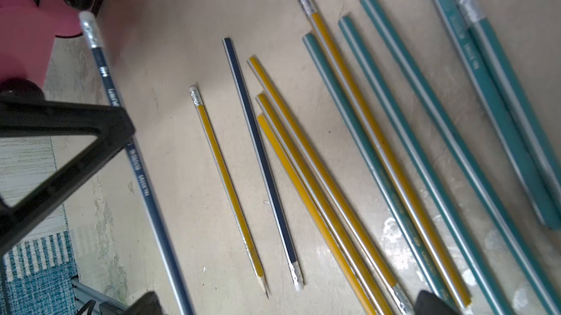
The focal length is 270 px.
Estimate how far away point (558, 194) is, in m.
0.106
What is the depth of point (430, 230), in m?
0.138
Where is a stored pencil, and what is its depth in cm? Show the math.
Position in the image: (242, 223)
Edge pixels: (192, 85), (268, 296)
Size in pixels = √((268 - 192)² + (296 - 85)²) = 224 px
True size ≈ 18.6 cm
Distance from the camera = focal length · true size / size in pixels = 270 · 18.6 / 224 = 22.4 cm
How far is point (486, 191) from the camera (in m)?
0.120
